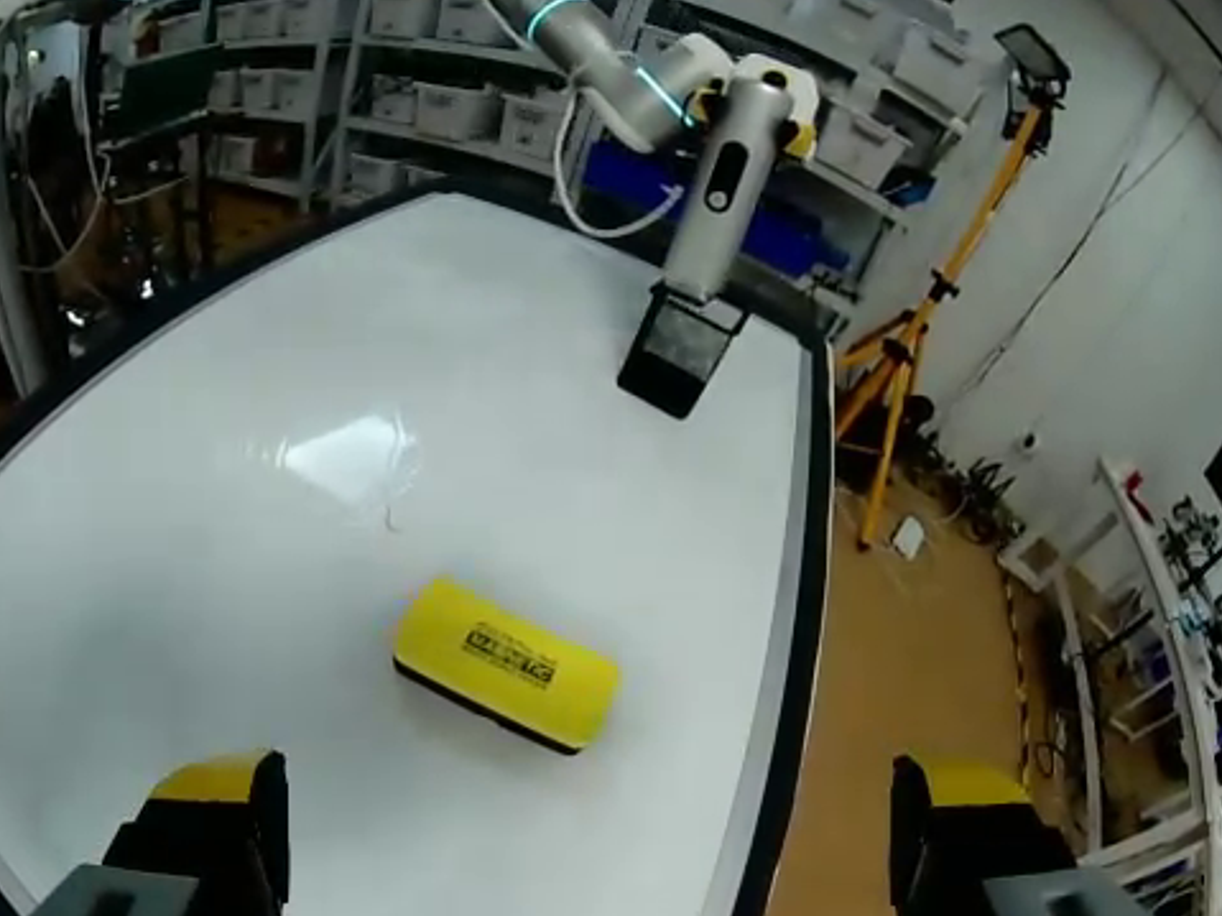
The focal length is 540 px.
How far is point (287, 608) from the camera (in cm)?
25.9
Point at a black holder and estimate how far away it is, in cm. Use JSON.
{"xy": [679, 348], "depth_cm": 43.0}
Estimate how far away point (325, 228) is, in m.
0.523
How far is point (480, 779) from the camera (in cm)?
23.7
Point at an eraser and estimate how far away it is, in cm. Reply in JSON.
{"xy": [503, 662], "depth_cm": 25.3}
